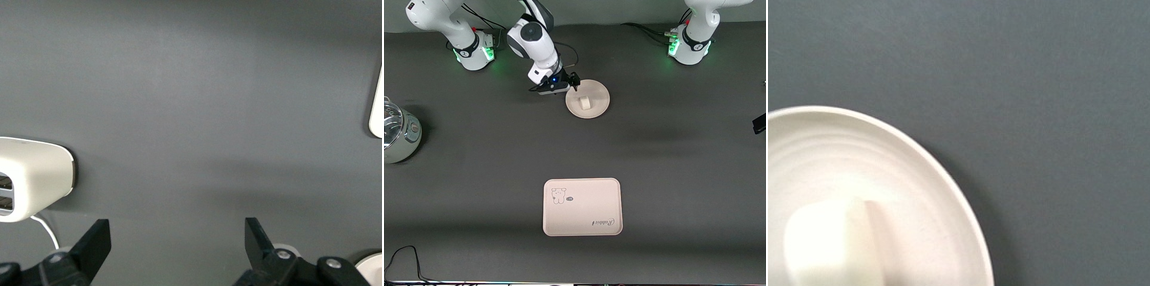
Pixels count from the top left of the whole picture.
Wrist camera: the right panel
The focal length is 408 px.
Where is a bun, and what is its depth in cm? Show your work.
Position in the image: (833, 256)
Endpoints: (786, 265), (878, 250)
Size in the image = sqrt((878 - 786)**2 + (265 - 250)**2) = 93 px
Physical size ~ 4.8 cm
Distance from the camera = focal length * physical size / size in the image = 408 * 4.8 / 93 = 21.1 cm
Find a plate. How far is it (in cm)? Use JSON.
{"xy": [927, 263], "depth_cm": 23.1}
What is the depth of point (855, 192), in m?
0.24
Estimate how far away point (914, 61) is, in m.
0.23
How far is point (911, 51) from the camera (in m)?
0.23
